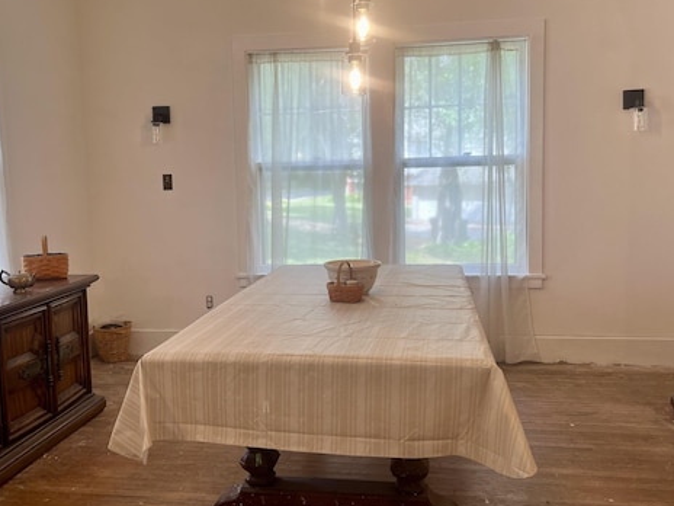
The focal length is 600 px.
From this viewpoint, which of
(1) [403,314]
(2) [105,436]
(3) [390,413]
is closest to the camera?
(3) [390,413]

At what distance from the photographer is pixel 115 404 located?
137 inches

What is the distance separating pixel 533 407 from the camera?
133 inches

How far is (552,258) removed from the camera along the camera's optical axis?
13.3ft

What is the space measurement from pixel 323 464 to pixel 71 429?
1331 mm

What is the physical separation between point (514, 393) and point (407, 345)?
199 cm

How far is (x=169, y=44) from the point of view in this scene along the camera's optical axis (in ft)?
13.6

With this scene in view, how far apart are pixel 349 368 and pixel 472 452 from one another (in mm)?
418

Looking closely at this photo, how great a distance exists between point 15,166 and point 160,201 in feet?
3.36

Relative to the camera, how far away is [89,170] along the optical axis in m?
4.32

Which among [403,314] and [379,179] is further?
[379,179]

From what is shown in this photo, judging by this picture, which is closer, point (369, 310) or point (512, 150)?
point (369, 310)

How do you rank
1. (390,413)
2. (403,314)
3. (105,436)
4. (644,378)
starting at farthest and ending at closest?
(644,378)
(105,436)
(403,314)
(390,413)

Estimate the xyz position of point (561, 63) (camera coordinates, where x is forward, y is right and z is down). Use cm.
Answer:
(387, 143, -122)

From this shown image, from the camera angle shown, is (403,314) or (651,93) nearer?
(403,314)

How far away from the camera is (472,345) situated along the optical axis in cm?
186

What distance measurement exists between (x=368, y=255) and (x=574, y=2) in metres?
2.08

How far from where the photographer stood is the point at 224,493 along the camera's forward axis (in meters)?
2.27

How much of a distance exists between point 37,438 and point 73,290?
2.41 feet

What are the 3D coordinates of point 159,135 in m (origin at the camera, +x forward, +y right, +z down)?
(4.22, -1.27, -0.84)

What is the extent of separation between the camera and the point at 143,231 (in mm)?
4336

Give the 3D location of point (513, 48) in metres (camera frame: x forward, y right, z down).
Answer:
(3.93, 1.15, -1.33)

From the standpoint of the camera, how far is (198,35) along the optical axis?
4107 mm
